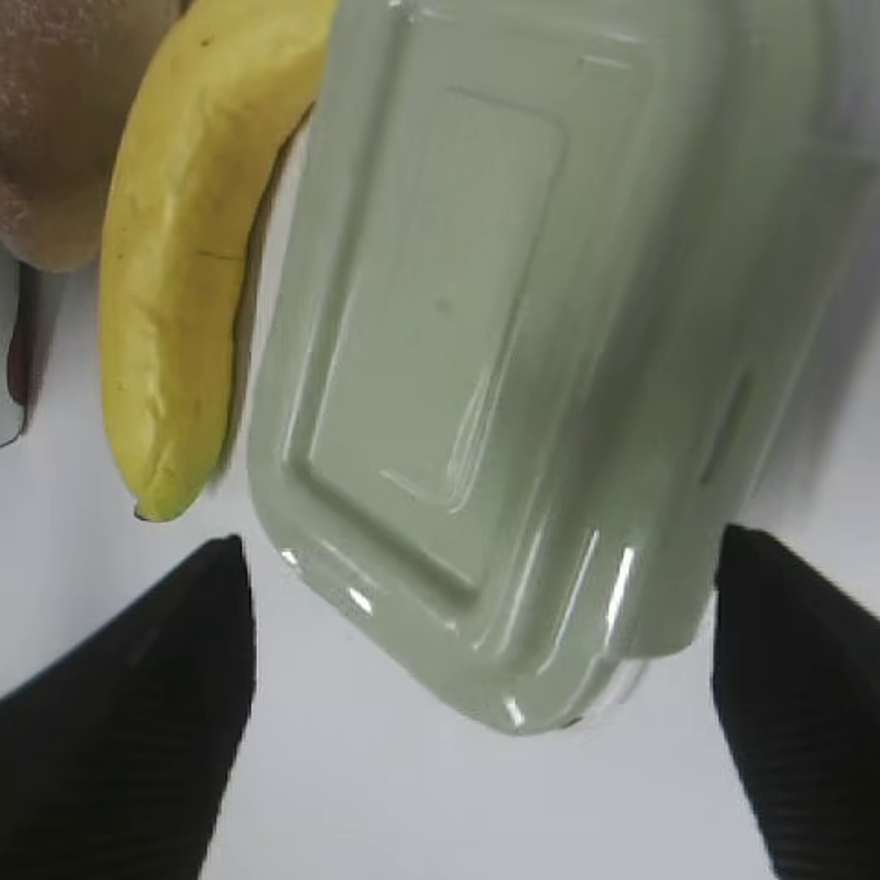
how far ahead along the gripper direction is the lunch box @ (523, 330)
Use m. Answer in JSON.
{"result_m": 0.040}

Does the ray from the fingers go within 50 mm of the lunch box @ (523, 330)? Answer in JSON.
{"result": true}

